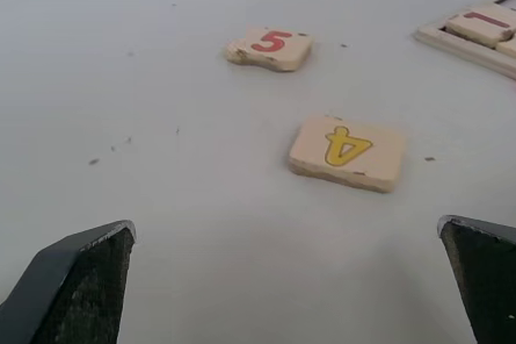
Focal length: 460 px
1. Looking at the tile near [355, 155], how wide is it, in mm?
To grasp the tile near [355, 155], the gripper must open about 35 millimetres.
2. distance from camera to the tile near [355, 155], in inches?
The range from the camera to the tile near [355, 155] is 5.8 inches.
